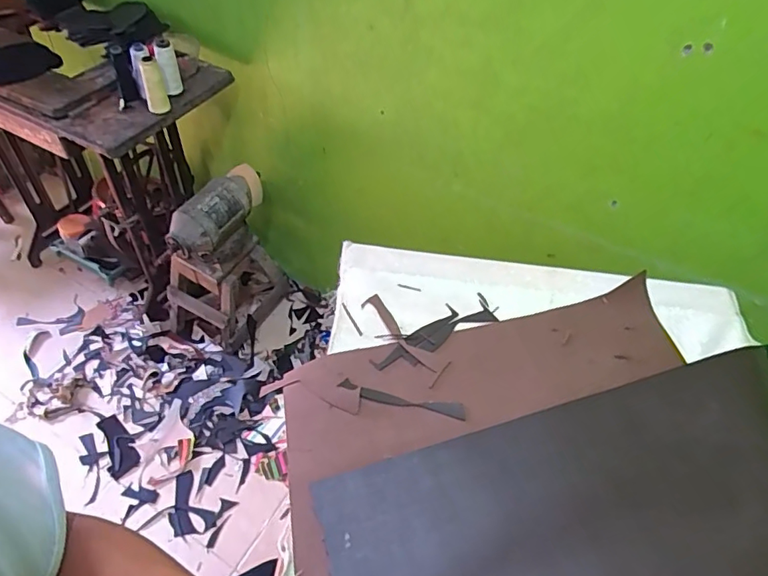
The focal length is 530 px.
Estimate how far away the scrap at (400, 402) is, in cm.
69.4
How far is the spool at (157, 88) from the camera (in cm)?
111.3
